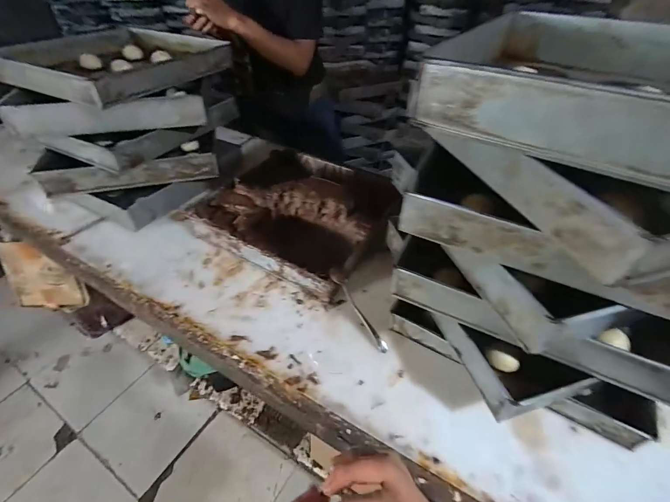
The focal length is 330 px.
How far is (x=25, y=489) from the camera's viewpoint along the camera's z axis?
3.860 feet

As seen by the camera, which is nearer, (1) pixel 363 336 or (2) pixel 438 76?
(2) pixel 438 76

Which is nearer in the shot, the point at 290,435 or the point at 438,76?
the point at 438,76

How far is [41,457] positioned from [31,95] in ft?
4.239

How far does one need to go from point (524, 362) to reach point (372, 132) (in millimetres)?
1594

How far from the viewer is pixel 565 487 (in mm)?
461

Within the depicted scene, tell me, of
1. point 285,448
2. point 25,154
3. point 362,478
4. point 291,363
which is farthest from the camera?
point 25,154

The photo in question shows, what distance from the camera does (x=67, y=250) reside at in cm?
77.1

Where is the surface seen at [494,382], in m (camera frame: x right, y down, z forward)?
(0.218, 0.180, 0.458)

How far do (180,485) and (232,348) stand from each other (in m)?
0.942

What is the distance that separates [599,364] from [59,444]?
5.658ft

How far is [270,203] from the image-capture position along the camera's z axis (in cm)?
80.0

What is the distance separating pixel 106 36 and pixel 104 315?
88.1 centimetres

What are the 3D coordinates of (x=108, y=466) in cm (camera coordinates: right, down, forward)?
(-82.5, 78.8, 122.2)

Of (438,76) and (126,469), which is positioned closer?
(438,76)

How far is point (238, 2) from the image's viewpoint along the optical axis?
46.25 inches

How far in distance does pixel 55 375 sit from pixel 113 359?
0.218 metres

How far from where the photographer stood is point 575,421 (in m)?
0.518

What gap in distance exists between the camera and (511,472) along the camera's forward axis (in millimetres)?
473

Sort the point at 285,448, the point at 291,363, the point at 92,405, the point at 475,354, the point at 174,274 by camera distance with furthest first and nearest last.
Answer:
1. the point at 92,405
2. the point at 285,448
3. the point at 174,274
4. the point at 291,363
5. the point at 475,354

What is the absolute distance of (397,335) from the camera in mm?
634

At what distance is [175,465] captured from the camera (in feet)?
4.030

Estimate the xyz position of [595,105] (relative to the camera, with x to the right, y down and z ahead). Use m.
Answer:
(0.217, -0.121, 0.278)
